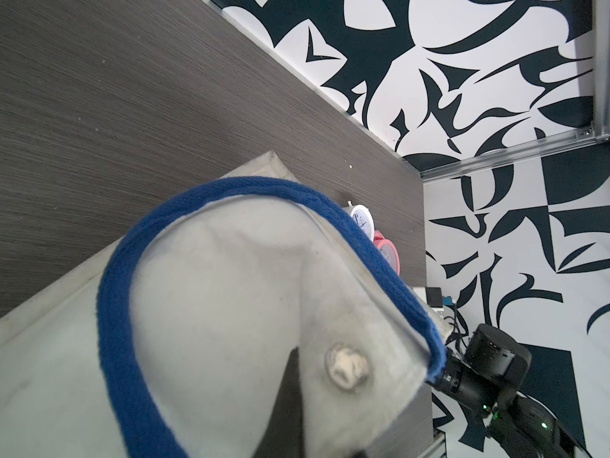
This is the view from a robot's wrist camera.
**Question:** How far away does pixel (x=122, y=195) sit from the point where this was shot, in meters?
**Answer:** Pixel (x=122, y=195) sits about 0.273 m away.

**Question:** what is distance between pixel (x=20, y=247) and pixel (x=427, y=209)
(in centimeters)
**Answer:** 96.3 cm or so.

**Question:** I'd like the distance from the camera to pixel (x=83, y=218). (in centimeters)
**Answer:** Close to 25.0 cm.

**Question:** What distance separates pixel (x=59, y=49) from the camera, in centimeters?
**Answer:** About 24.7 cm from the camera.

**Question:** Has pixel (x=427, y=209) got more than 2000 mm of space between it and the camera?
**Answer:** no

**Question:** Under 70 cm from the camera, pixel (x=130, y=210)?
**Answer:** yes

